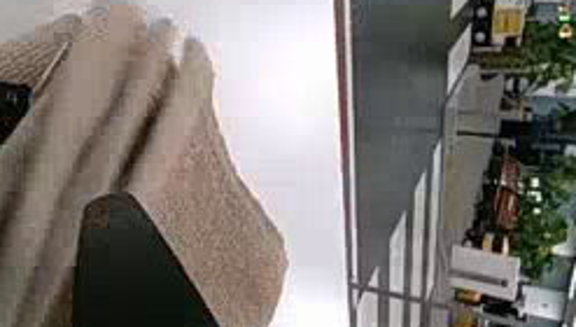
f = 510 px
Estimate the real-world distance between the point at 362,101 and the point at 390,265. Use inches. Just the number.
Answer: 75.7
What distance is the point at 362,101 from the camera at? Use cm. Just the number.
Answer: 350.4
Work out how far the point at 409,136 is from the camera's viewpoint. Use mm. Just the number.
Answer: 5027
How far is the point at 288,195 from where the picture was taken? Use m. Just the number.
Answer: 0.444
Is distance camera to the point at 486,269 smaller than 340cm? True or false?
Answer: false
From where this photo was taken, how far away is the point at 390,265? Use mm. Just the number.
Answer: 4793
